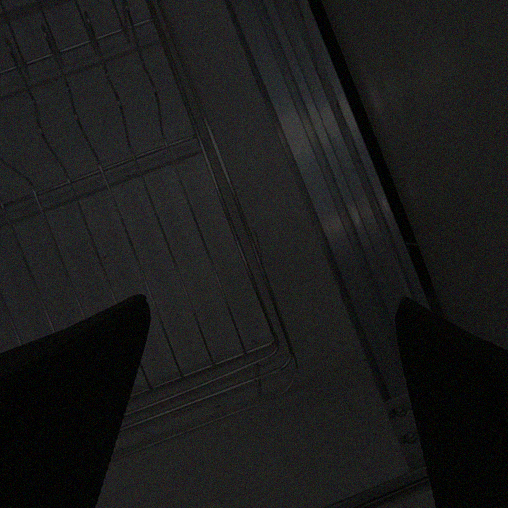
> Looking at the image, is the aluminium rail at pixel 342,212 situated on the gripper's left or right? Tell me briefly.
Confirmed: right.
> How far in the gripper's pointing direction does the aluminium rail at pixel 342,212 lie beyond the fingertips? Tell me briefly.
Looks like 8.4 in.
